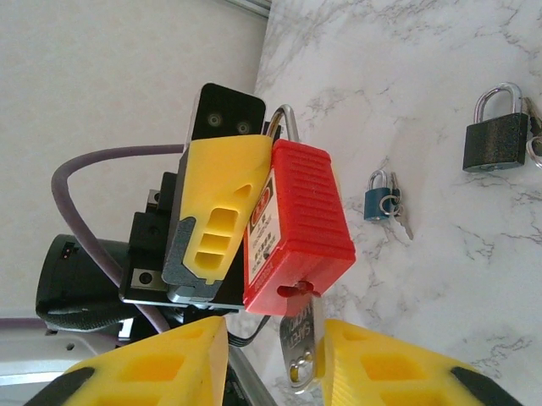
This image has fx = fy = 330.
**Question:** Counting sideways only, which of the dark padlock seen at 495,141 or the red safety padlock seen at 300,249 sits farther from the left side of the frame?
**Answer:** The dark padlock.

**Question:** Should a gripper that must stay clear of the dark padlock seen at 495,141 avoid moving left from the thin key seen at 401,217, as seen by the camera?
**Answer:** No.

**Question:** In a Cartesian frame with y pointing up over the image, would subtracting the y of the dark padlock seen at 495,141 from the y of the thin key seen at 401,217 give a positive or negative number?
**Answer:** Negative.

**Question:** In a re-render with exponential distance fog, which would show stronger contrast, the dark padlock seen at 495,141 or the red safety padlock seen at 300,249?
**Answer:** The red safety padlock.

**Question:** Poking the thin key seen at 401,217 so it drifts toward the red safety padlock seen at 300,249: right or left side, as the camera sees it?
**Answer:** Right.

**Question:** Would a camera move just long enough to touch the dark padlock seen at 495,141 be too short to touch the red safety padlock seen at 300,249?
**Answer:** No.

